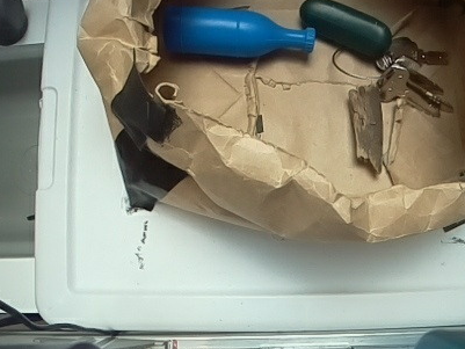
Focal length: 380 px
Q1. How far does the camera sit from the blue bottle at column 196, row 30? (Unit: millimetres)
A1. It's roughly 281 millimetres from the lens.

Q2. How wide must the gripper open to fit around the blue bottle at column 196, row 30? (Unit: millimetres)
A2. 34 millimetres, roughly.

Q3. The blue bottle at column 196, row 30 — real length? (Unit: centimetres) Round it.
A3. around 11 centimetres

